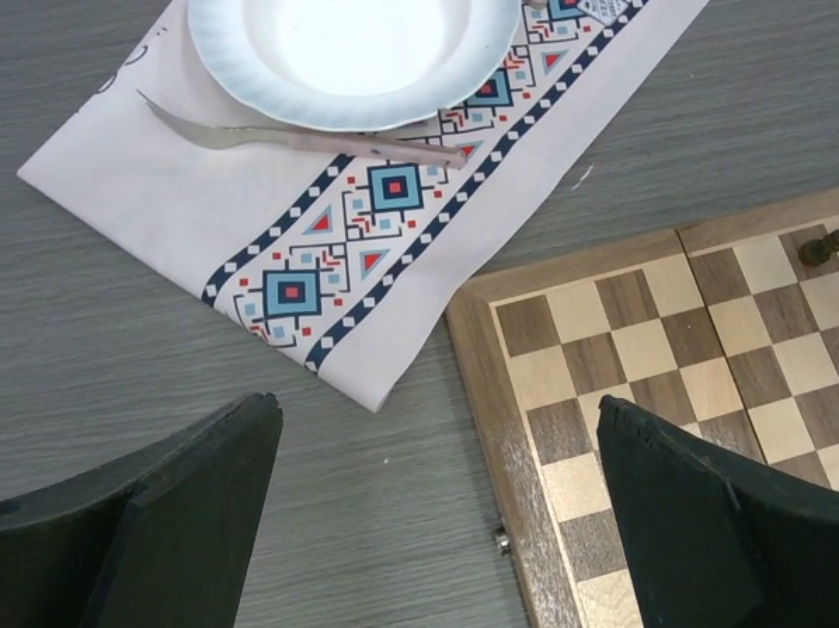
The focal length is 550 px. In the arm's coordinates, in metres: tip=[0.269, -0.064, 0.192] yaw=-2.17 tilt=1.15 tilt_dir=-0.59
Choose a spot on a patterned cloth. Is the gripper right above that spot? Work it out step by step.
Patterned cloth: at (338, 258)
Spot straight below the gripper: (444, 453)
Offset right in the image ≈ -0.065 m
Offset up in the image ≈ 0.117 m
Image right, in the arm's axes = (cos(yaw), sin(yaw)) = (cos(-2.17), sin(-2.17)) = (-0.564, -0.826)
Image up, in the arm's axes = (-sin(yaw), cos(yaw)) = (0.826, -0.564)
Move = offset right × image right + offset up × image up = -0.065 × (-0.564, -0.826) + 0.117 × (0.826, -0.564) = (0.133, -0.012) m
Goal = tip + move = (0.269, -0.064) + (0.133, -0.012) = (0.402, -0.076) m
Distance to move = √(0.133² + (-0.012)²) = 0.134 m
Lined up (within 0.02 m)? 0.134 ≥ 0.02, so no
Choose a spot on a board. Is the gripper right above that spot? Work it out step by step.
Board: at (699, 321)
Spot straight below the gripper: (444, 453)
Offset right in the image ≈ 0.145 m
Offset up in the image ≈ 0.071 m
Image right, in the arm's axes = (cos(yaw), sin(yaw)) = (cos(-2.17), sin(-2.17)) = (-0.564, -0.826)
Image up, in the arm's axes = (-sin(yaw), cos(yaw)) = (0.826, -0.564)
Move = offset right × image right + offset up × image up = 0.145 × (-0.564, -0.826) + 0.071 × (0.826, -0.564) = (-0.023, -0.160) m
Goal = tip + move = (0.269, -0.064) + (-0.023, -0.160) = (0.246, -0.224) m
Distance to move = √((-0.023)² + (-0.160)²) = 0.162 m
Lined up (within 0.02 m)? 0.162 ≥ 0.02, so no
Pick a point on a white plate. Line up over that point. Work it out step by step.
White plate: at (316, 63)
Spot straight below the gripper: (444, 453)
Offset right in the image ≈ -0.084 m
Offset up in the image ≈ 0.249 m
Image right, in the arm's axes = (cos(yaw), sin(yaw)) = (cos(-2.17), sin(-2.17)) = (-0.564, -0.826)
Image up, in the arm's axes = (-sin(yaw), cos(yaw)) = (0.826, -0.564)
Move = offset right × image right + offset up × image up = -0.084 × (-0.564, -0.826) + 0.249 × (0.826, -0.564) = (0.253, -0.071) m
Goal = tip + move = (0.269, -0.064) + (0.253, -0.071) = (0.522, -0.135) m
Distance to move = √(0.253² + (-0.071)²) = 0.263 m
Lined up before the move (within 0.02 m)? 0.263 ≥ 0.02, so no
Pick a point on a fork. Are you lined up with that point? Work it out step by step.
Fork: at (206, 136)
Spot straight below the gripper: (444, 453)
Offset right in the image ≈ -0.155 m
Offset up in the image ≈ 0.200 m
Image right, in the arm's axes = (cos(yaw), sin(yaw)) = (cos(-2.17), sin(-2.17)) = (-0.564, -0.826)
Image up, in the arm's axes = (-sin(yaw), cos(yaw)) = (0.826, -0.564)
Move = offset right × image right + offset up × image up = -0.155 × (-0.564, -0.826) + 0.200 × (0.826, -0.564) = (0.253, 0.015) m
Goal = tip + move = (0.269, -0.064) + (0.253, 0.015) = (0.522, -0.049) m
Distance to move = √(0.253² + 0.015²) = 0.253 m
Lined up (within 0.02 m)? 0.253 ≥ 0.02, so no
